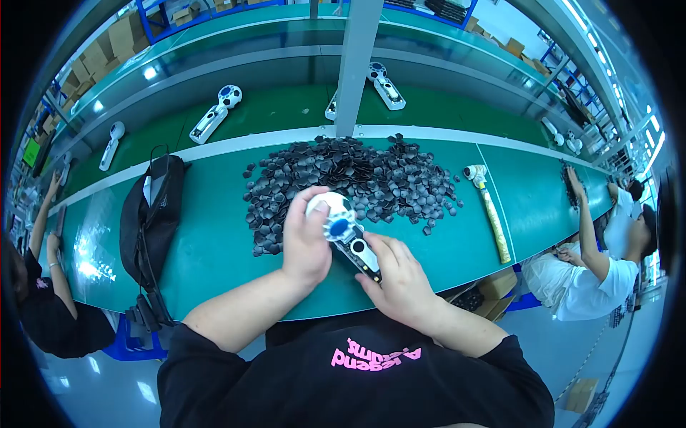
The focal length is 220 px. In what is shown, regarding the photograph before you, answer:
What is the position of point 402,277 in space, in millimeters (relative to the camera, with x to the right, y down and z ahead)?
(82, 77, 275)

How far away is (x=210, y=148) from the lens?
1.364ft

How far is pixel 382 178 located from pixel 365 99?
0.895ft

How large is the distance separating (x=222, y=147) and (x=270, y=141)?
0.113m

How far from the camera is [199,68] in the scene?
66.9 centimetres

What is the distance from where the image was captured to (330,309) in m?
0.328

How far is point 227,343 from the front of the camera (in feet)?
0.801

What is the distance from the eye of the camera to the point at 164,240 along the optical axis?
1.080 feet

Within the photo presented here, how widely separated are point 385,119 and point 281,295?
496 mm

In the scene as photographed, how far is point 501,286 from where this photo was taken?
0.916 m

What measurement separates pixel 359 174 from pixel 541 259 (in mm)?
1092

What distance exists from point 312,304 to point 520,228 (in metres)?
0.556

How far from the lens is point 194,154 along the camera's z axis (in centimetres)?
40.0

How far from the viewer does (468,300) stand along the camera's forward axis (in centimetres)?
105.1

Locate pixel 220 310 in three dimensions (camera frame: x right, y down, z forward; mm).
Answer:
(-169, 127, 255)

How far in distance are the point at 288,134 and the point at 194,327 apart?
1.362 ft

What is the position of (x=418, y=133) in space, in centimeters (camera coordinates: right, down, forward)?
(19.4, -21.4, 49.1)

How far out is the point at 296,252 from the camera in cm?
26.4
